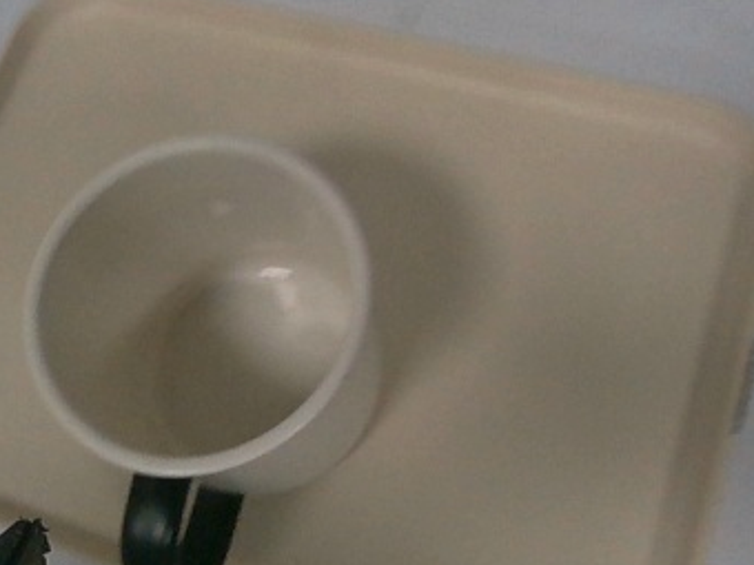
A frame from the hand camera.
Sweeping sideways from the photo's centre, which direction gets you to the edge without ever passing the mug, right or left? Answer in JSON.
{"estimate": "right"}
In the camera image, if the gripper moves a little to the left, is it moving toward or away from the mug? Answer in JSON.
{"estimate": "toward"}
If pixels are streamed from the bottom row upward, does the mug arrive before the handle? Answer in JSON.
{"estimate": "no"}
